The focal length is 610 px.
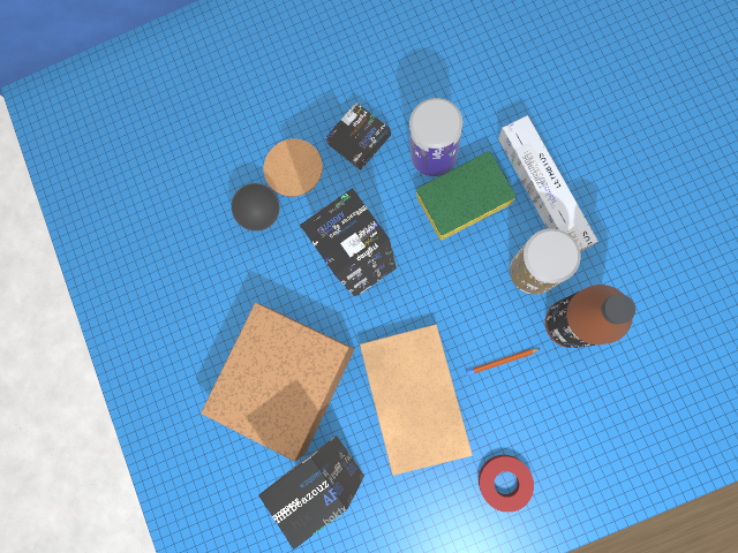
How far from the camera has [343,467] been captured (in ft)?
2.400

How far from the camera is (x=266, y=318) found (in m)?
0.781

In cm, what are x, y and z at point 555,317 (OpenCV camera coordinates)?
(23.4, 5.1, 76.1)

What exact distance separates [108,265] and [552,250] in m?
0.622

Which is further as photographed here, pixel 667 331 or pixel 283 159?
pixel 283 159

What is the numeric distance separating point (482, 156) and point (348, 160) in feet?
0.626

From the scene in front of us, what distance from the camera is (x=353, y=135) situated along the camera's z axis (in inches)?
33.68

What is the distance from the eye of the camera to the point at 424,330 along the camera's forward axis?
80.8 centimetres

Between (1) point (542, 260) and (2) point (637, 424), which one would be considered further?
(2) point (637, 424)

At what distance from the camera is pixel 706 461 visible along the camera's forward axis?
0.781 m

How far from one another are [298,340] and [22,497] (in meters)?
1.264

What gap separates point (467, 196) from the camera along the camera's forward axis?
0.820 meters

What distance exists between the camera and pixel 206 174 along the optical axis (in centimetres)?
89.6

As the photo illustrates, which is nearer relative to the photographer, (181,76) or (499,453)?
(499,453)

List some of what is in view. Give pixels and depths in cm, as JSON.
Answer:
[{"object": "ball", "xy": [255, 206], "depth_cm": 81.4}, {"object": "box", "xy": [415, 400], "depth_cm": 79.5}]

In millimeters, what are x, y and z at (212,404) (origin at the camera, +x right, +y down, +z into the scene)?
(-199, 163, 771)

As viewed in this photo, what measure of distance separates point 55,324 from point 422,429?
1.271 metres

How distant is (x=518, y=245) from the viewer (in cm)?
84.1
